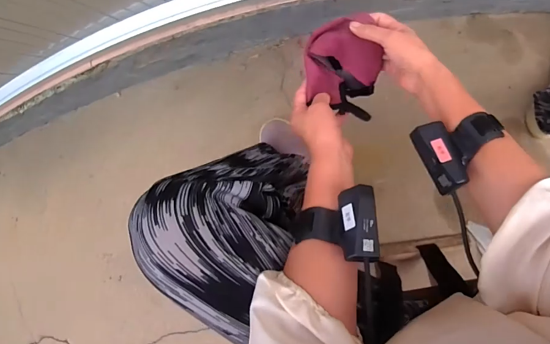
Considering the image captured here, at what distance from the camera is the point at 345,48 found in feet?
1.490

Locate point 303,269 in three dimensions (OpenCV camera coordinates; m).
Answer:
(0.025, 0.092, 0.348)

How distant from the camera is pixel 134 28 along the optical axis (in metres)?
0.539

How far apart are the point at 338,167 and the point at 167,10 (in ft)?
1.210

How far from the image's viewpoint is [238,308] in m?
0.373

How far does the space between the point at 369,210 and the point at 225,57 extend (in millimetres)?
544

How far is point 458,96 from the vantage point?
0.354 m

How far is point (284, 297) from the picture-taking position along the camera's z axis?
32.4 cm

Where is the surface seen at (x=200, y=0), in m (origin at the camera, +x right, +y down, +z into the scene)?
(-0.125, -0.254, 0.522)

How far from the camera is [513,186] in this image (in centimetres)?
28.6

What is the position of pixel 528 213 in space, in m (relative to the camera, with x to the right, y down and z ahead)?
(0.210, 0.033, 0.263)

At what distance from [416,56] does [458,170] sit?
0.473ft

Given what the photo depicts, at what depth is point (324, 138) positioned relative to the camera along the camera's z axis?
414mm

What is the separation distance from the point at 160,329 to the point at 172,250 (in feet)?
2.070

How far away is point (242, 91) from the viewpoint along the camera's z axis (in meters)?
0.767

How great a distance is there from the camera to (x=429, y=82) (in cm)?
37.5
